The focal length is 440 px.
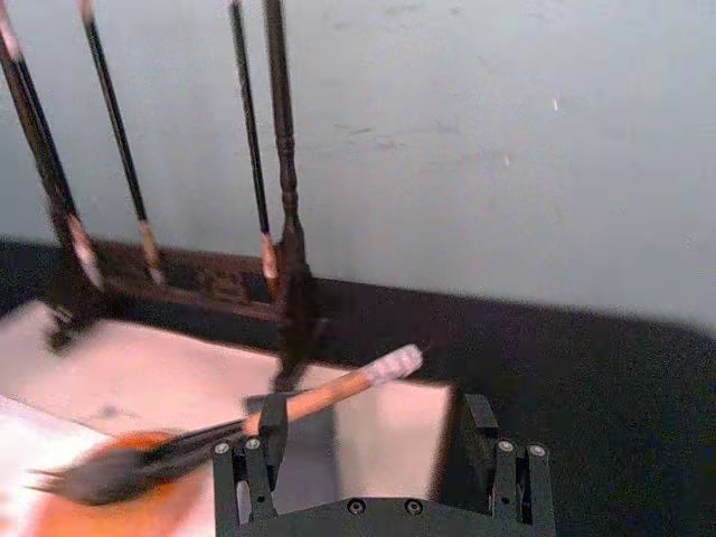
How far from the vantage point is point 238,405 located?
36.7cm

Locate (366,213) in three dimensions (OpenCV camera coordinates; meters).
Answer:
(0.012, -0.063, 0.499)

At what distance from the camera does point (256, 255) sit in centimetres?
57.7

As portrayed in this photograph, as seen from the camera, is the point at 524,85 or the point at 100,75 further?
the point at 524,85

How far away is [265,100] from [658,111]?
0.370 meters

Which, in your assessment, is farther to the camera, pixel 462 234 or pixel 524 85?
pixel 462 234

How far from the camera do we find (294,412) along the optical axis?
25.5 centimetres

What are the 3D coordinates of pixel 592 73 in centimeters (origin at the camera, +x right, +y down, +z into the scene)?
(20.0, -16.5, 36.8)

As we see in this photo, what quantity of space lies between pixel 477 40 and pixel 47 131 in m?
0.377

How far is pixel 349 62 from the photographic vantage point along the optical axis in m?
0.426

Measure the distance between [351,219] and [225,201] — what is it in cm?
16.8

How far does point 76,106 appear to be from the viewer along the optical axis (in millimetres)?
557

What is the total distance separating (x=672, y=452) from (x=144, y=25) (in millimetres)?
624

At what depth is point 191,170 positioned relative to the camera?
547mm

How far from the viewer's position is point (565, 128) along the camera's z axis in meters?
0.395

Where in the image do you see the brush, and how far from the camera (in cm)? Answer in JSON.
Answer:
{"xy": [319, 396], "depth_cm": 25.5}

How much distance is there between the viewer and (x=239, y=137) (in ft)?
1.653

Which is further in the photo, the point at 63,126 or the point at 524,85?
the point at 63,126
